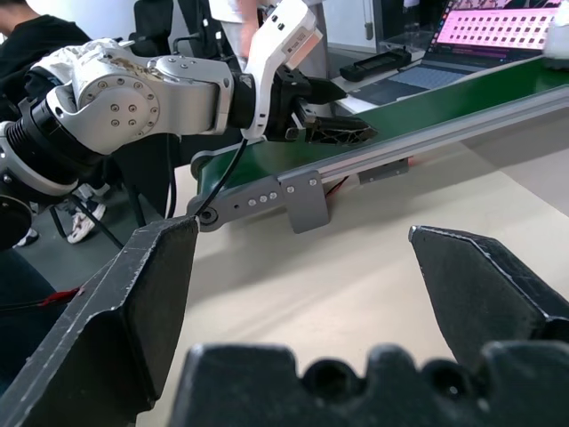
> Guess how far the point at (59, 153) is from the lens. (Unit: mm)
250 mm
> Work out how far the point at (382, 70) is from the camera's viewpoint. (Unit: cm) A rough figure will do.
94 cm
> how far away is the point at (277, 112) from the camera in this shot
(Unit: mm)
306 mm
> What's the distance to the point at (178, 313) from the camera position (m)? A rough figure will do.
0.08 m
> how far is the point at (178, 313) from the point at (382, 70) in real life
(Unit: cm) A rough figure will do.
100 cm
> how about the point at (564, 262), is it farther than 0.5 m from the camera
no
